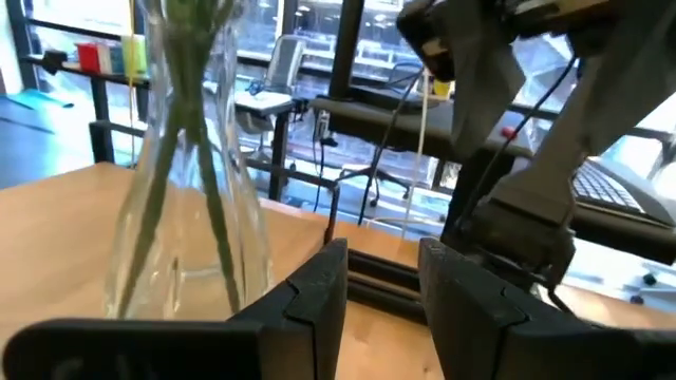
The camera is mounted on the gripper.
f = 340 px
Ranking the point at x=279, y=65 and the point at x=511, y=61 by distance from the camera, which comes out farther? the point at x=279, y=65
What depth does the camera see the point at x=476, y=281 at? 3.0 inches
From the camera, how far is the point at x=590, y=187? 25.0 inches
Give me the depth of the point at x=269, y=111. 64.1 inches
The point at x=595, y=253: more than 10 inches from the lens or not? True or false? true
